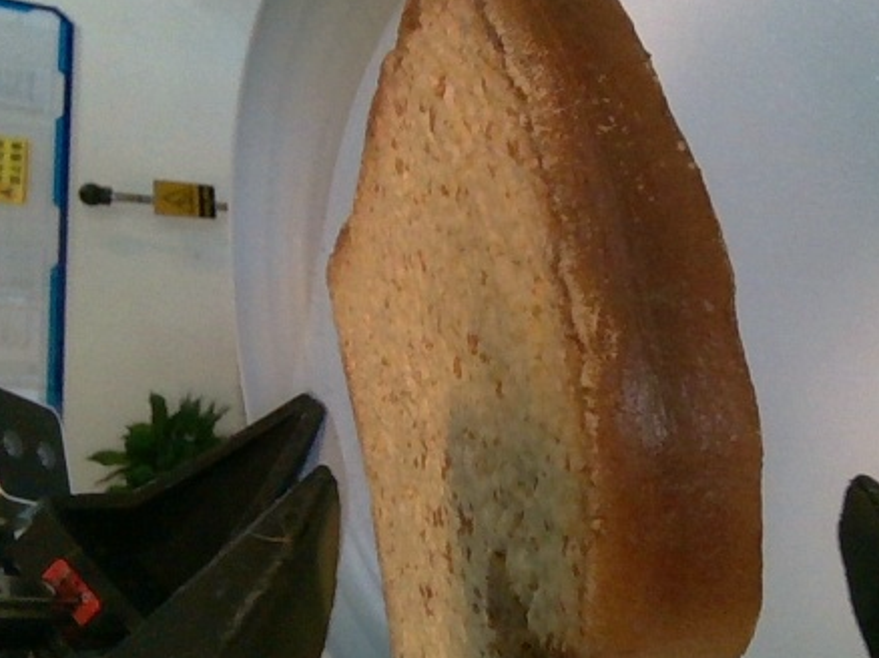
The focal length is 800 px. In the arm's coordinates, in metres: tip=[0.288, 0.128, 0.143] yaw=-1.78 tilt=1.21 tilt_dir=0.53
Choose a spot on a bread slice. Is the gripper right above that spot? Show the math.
Bread slice: pixel (546, 370)
Spot straight below the gripper: (580, 499)
Gap right in the image: about 0.016 m (as if seen from straight overhead; perspective puts the point's pixel left of the landing spot)
Gap up in the image: about 0.013 m
Image right, in the arm's axes = (cos(yaw), sin(yaw)) = (cos(-1.78), sin(-1.78)) = (-0.208, -0.978)
Image up, in the arm's axes = (-sin(yaw), cos(yaw)) = (0.978, -0.208)
Move = gap right * image right + gap up * image up = 0.016 * (-0.208, -0.978) + 0.013 * (0.978, -0.208) = (0.009, -0.018) m
New position = tip + move = (0.288, 0.128) + (0.009, -0.018) = (0.297, 0.110) m
Length of the move = sqrt(0.009^2 + (-0.018)^2) = 0.02012 m
Lined up (within 0.02 m)? 0.02012 >= 0.02, so no
